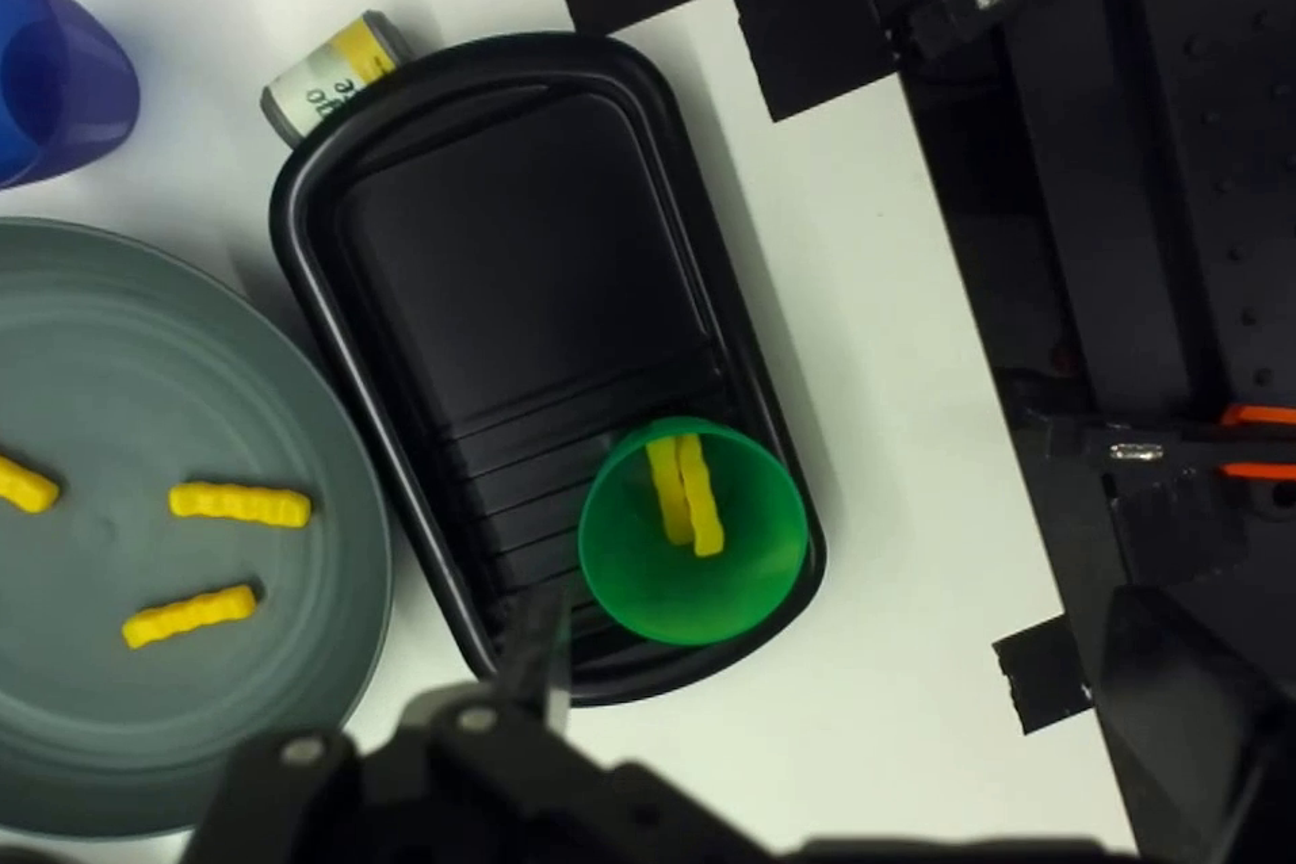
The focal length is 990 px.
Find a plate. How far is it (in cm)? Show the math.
Position in the image: (73, 555)
Endpoints: (81, 226), (81, 837)
Span in pixels = 837 - 226 = 611 px
Actual span ~ 25.1 cm
Depth = focal length * actual span / span in pixels = 990 * 25.1 / 611 = 40.7 cm
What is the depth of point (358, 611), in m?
0.41
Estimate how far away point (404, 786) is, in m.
0.11
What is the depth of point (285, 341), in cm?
36.6
